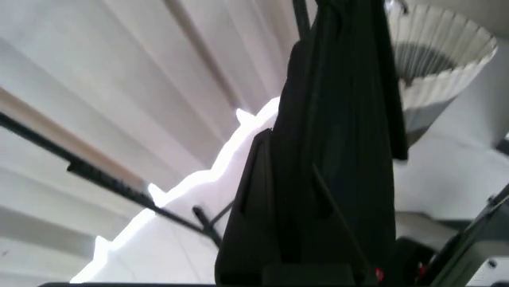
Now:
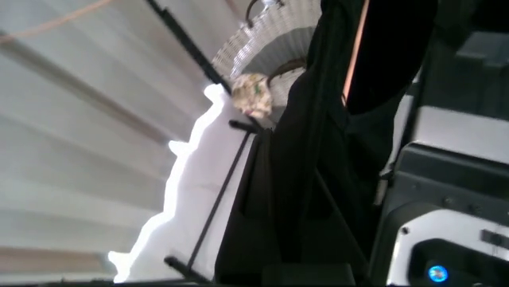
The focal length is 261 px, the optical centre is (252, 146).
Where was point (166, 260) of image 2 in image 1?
[194, 208]
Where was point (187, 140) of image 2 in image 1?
[252, 112]
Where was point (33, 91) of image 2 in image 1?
[151, 16]
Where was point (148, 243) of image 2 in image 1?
[184, 188]
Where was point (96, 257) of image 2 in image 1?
[139, 180]
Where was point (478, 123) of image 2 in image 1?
out of view
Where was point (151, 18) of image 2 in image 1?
out of view
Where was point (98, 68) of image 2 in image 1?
[208, 16]
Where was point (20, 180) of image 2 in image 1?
[113, 88]
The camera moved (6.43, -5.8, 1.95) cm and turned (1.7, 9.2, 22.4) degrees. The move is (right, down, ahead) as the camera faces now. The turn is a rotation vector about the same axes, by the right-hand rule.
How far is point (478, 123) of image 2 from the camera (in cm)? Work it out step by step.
In image 1: out of view, so can't triangulate
Depth ~ 29.1 cm
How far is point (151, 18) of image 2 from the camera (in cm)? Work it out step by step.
In image 1: out of view, so can't triangulate
Depth ~ 102.9 cm
